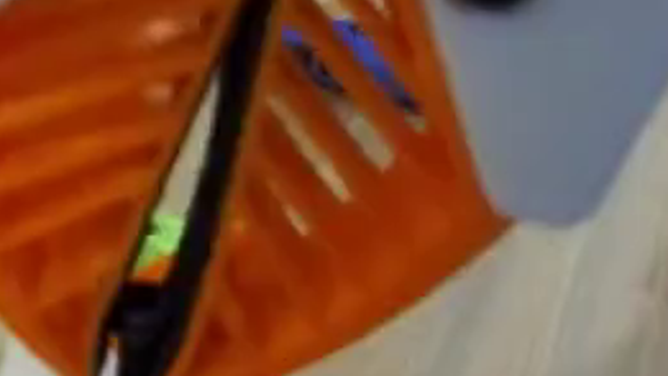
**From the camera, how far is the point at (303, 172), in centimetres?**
It's about 13.1 centimetres away.

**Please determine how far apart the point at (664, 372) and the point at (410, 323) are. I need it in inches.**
Estimated: 4.3 inches.

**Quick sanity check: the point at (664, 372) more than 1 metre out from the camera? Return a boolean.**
false

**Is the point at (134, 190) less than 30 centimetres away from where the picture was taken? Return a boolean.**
true

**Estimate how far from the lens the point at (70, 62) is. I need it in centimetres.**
That's 9.6 centimetres.

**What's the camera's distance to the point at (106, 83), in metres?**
I'd estimate 0.099 metres.

